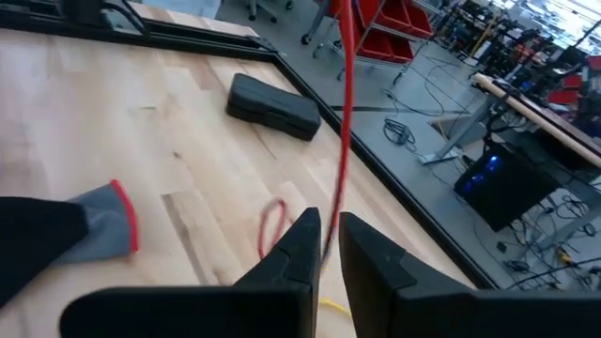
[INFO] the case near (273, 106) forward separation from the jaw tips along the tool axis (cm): 40.1
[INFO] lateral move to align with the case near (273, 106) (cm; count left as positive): +5.8
